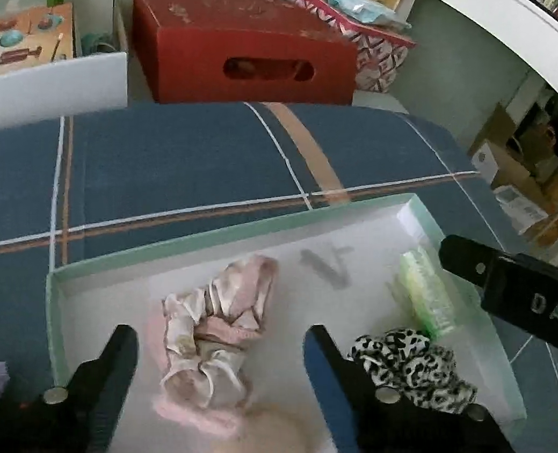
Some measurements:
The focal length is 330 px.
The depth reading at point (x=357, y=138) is 368 mm.
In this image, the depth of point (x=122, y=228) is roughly 210 mm.
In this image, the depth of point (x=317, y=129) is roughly 354 mm.
